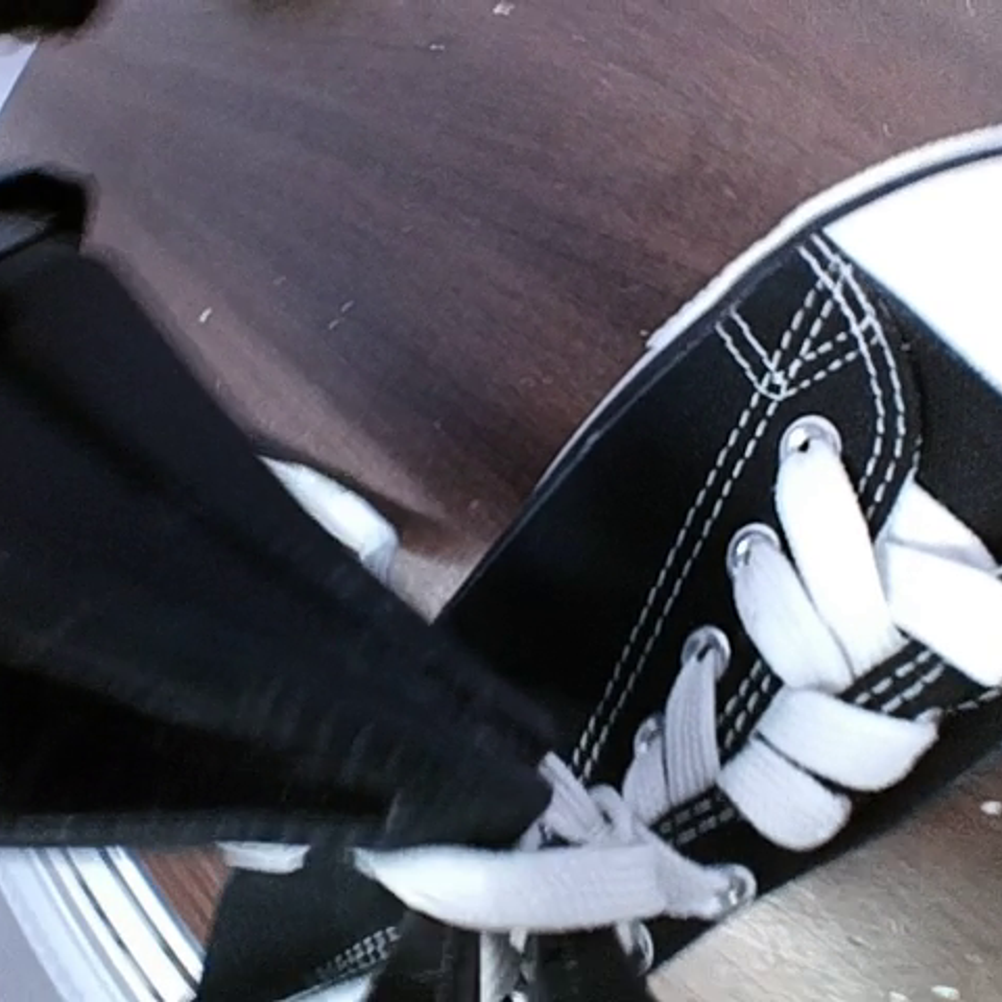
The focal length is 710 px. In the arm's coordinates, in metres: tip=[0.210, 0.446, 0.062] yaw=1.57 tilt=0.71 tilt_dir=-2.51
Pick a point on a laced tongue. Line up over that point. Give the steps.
Laced tongue: at (831, 610)
Spot straight below the gripper: (508, 875)
Gap right in the picture: about 0.044 m
Gap up in the picture: about 0.037 m
Picture right, in the arm's axes = (cos(yaw), sin(yaw)) = (cos(1.57), sin(1.57)) = (0.001, 1.000)
Picture up, in the arm's axes = (-sin(yaw), cos(yaw)) = (-1.000, 0.001)
Move = gap right * picture right + gap up * picture up = 0.044 * (0.001, 1.000) + 0.037 * (-1.000, 0.001) = (-0.037, 0.044) m
Target = tip + move = (0.210, 0.446) + (-0.037, 0.044) = (0.173, 0.490) m
Distance to move = sqrt((-0.037)^2 + 0.044^2) = 0.057 m
Already lined up (within 0.02 m)? 0.057 >= 0.02, so no
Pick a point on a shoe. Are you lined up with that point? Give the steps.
Shoe: at (836, 554)
Spot straight below the gripper: (508, 875)
Gap right in the picture: about 0.045 m
Gap up in the picture: about 0.044 m
Picture right, in the arm's axes = (cos(yaw), sin(yaw)) = (cos(1.57), sin(1.57)) = (0.001, 1.000)
Picture up, in the arm's axes = (-sin(yaw), cos(yaw)) = (-1.000, 0.001)
Move = gap right * picture right + gap up * picture up = 0.045 * (0.001, 1.000) + 0.044 * (-1.000, 0.001) = (-0.044, 0.045) m
Target = tip + move = (0.210, 0.446) + (-0.044, 0.045) = (0.166, 0.491) m
Distance to move = sqrt((-0.044)^2 + 0.045^2) = 0.063 m
Lined up (within 0.02 m)? 0.063 >= 0.02, so no
